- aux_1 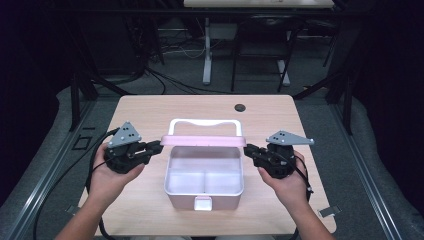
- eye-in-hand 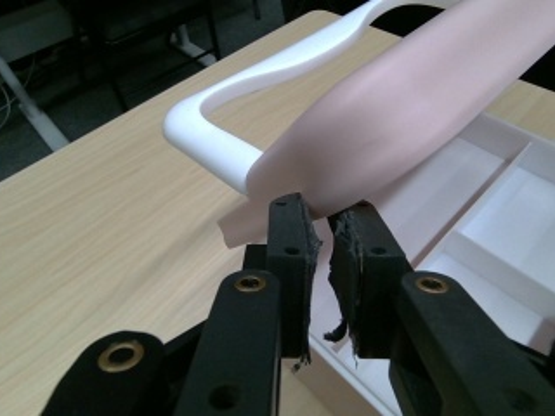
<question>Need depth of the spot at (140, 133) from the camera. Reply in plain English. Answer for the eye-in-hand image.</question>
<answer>The distance between the lens and the spot at (140, 133) is 51 cm.</answer>
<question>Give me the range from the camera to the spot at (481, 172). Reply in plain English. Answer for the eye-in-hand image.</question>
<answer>The range from the camera to the spot at (481, 172) is 28 cm.</answer>
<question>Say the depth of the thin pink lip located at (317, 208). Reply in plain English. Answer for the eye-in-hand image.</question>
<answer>The distance between the lens and the thin pink lip located at (317, 208) is 12 cm.</answer>
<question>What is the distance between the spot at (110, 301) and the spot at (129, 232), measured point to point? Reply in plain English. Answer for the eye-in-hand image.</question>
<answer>The distance of the spot at (110, 301) from the spot at (129, 232) is about 8 cm.</answer>
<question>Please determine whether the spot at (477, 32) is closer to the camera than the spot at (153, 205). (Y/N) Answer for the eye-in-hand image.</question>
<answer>Y</answer>
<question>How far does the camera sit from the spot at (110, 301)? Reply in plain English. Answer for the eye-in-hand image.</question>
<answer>The range from the camera to the spot at (110, 301) is 35 cm.</answer>
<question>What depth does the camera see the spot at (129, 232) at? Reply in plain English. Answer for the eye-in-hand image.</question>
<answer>The camera is separated from the spot at (129, 232) by 40 cm.</answer>
